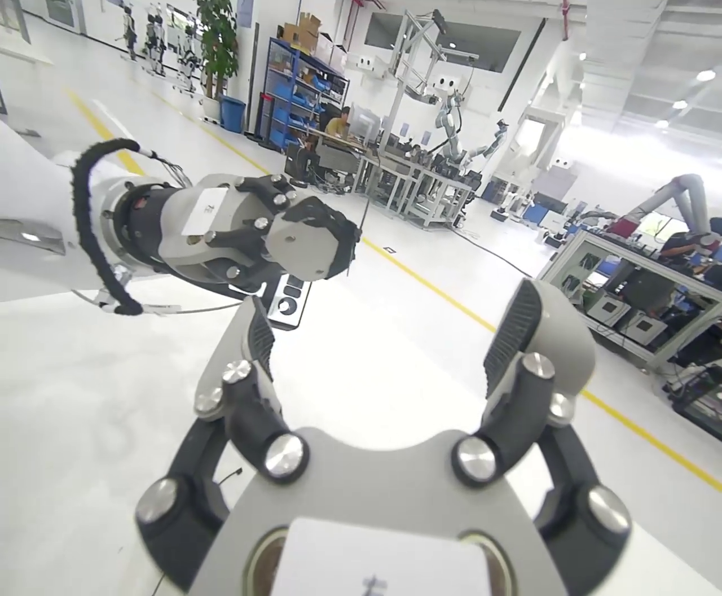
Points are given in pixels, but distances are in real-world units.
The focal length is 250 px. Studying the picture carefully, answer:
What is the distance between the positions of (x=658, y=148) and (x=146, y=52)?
31.611 feet

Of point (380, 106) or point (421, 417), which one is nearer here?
point (421, 417)

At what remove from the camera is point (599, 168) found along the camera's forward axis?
5071 millimetres

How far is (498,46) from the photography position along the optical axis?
15.934 ft

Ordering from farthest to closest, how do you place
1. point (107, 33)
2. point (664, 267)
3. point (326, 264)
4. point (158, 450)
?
point (107, 33)
point (664, 267)
point (158, 450)
point (326, 264)

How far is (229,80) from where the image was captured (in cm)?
450.0

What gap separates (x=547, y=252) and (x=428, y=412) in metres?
5.623

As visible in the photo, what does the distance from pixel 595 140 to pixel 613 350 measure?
4711mm

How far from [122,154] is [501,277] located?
4.141 meters

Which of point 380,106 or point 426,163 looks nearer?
point 426,163

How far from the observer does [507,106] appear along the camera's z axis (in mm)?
4914

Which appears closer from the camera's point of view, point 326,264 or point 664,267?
point 326,264

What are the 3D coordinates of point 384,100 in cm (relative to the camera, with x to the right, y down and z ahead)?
(3.3, -331.9, 467.2)

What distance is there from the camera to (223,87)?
453.9 cm

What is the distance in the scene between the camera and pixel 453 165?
388.4 centimetres

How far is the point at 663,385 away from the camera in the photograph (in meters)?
2.303

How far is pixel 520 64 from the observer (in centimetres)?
471.8

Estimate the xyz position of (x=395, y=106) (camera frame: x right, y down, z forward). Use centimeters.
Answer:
(19.7, -271.8, 395.0)

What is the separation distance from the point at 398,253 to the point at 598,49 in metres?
4.908

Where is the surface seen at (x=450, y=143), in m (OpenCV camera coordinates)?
(0.955, -1.901, 3.522)

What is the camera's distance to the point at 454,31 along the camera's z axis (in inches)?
201.80

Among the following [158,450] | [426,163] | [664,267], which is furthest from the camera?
[426,163]

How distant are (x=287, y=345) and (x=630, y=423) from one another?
2.415 meters
